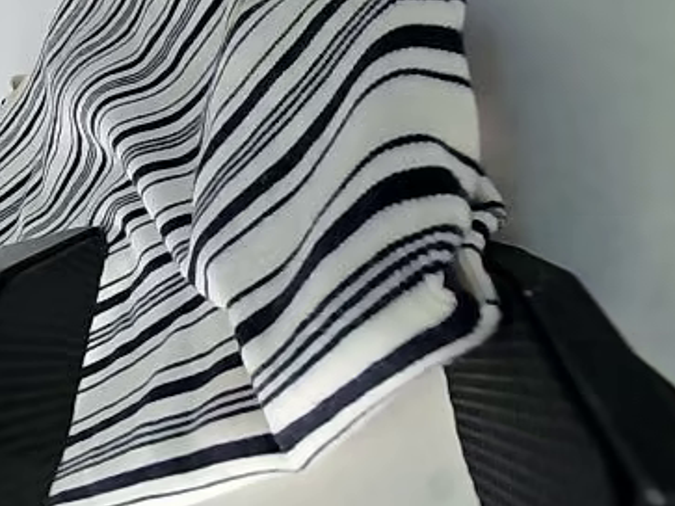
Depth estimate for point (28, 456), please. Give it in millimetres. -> 70
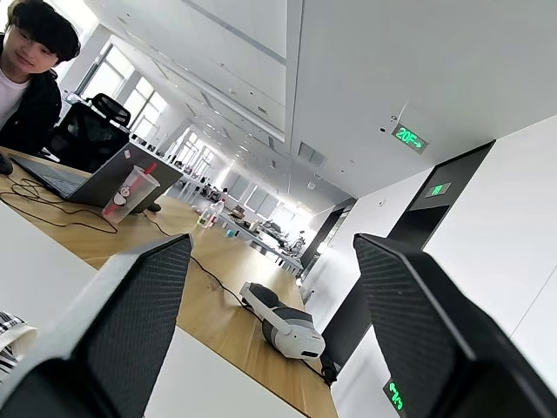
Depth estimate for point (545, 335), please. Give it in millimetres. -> 975
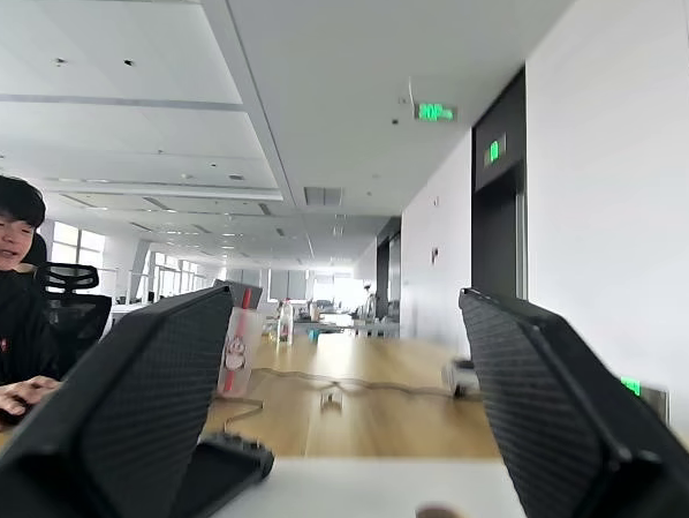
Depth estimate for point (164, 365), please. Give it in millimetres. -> 67
